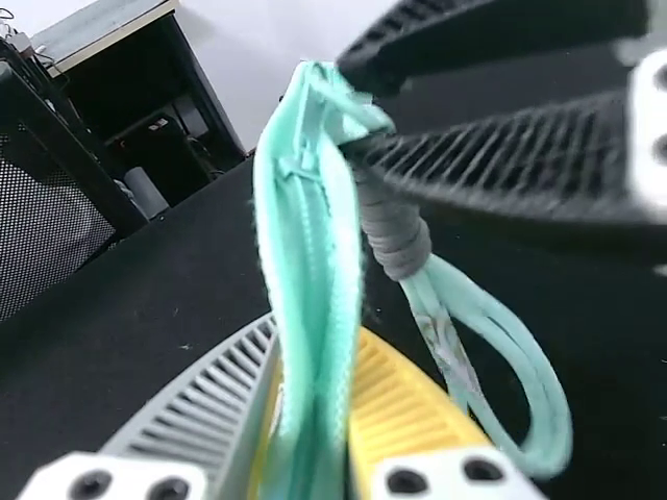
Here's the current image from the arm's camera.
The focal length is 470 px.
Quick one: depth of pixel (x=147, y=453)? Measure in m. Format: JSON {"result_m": 0.080}
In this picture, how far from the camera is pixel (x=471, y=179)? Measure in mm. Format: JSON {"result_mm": 86}
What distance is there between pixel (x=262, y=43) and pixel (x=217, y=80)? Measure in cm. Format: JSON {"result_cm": 19.9}
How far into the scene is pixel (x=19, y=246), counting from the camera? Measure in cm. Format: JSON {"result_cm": 58.7}
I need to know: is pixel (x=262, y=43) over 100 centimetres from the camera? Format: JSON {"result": true}
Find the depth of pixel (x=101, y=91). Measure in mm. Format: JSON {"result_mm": 1378}
